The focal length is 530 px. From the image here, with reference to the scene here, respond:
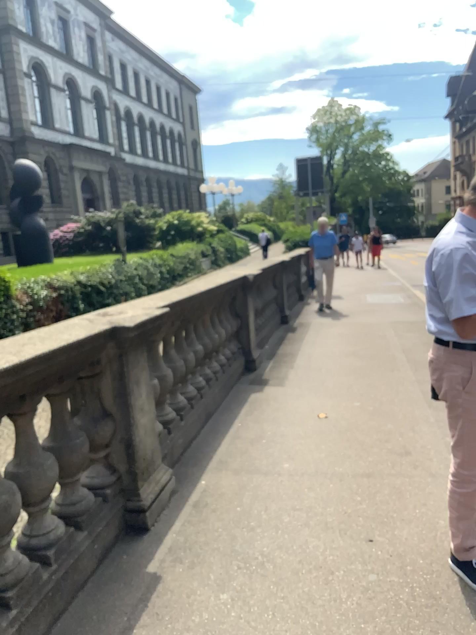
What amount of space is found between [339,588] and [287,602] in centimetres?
24

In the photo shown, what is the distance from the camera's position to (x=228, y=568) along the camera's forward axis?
230cm

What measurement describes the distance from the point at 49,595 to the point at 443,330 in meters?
1.76

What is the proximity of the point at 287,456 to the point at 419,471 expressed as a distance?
0.81 m

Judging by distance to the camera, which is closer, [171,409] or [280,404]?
[171,409]

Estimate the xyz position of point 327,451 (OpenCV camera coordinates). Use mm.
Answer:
(596, 930, 3516)

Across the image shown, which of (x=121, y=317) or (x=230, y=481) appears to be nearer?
(x=121, y=317)

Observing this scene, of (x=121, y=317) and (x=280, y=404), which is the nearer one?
(x=121, y=317)

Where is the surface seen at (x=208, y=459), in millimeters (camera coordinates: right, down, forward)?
(-183, 948, 3402)

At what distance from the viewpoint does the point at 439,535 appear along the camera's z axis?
2496 mm

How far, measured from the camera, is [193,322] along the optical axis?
13.5ft

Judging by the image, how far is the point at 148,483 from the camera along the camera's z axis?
2.80m

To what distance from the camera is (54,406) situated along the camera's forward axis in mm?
2213

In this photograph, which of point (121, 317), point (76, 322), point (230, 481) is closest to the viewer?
point (76, 322)

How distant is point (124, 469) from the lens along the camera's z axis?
8.73ft

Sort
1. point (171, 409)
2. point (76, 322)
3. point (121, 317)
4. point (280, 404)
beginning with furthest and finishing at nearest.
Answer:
point (280, 404) > point (171, 409) > point (121, 317) > point (76, 322)

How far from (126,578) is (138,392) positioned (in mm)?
831

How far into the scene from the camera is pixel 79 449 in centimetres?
231

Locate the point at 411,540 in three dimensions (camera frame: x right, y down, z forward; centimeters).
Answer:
(81, 107, 246)

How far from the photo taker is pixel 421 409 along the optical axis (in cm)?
427

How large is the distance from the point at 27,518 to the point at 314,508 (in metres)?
1.44

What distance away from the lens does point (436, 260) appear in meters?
2.01

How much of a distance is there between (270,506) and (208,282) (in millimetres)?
1831
